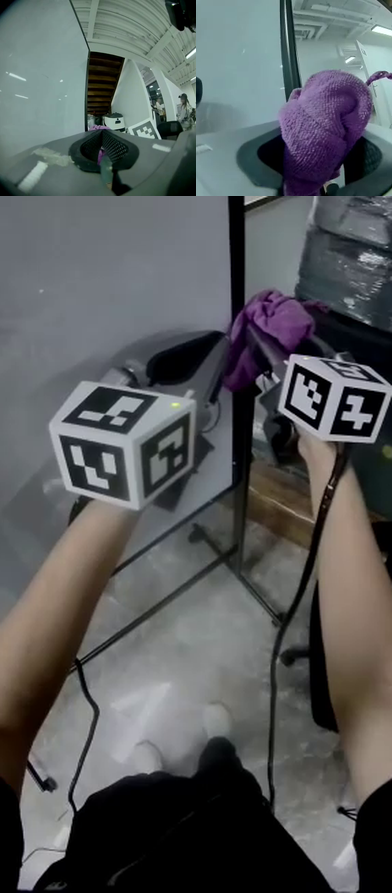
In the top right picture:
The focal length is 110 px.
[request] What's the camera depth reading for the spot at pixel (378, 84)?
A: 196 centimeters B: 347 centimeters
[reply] A
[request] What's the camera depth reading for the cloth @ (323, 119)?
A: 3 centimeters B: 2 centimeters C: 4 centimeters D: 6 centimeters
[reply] D
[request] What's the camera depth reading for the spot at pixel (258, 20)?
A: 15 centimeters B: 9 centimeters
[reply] A
